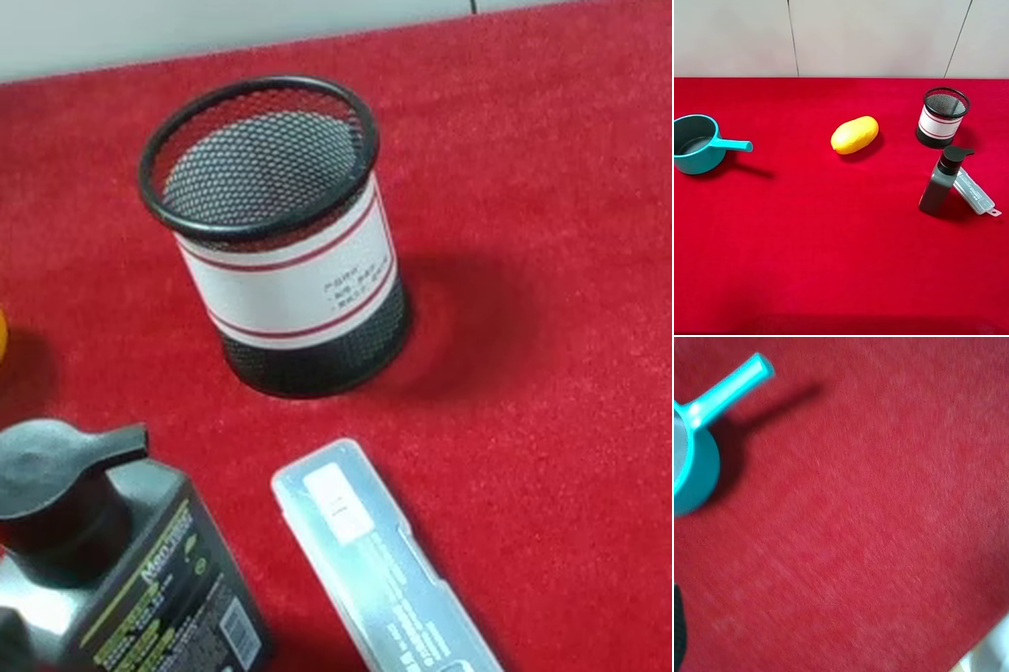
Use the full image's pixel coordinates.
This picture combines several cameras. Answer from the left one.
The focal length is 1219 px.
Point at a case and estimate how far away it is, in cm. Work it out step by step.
Location: (391, 596)
Opposite edges: (351, 636), (449, 583)
Size in pixels = √((449 - 351)² + (636 - 583)²) = 111 px
Actual size ≈ 3.7 cm
Depth = focal length × actual size / size in pixels = 1219 × 3.7 / 111 = 40.6 cm
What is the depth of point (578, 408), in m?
0.471
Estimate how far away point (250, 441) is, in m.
0.485
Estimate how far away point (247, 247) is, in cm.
42.6
